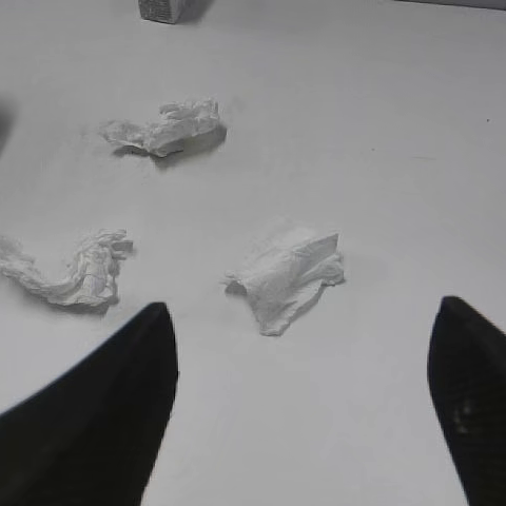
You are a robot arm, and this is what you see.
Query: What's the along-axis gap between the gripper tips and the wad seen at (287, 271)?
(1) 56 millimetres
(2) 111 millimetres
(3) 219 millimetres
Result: (3) 219 millimetres
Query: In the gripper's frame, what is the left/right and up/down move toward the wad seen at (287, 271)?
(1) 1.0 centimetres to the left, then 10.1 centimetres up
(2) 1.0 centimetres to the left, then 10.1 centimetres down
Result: (2) 1.0 centimetres to the left, then 10.1 centimetres down
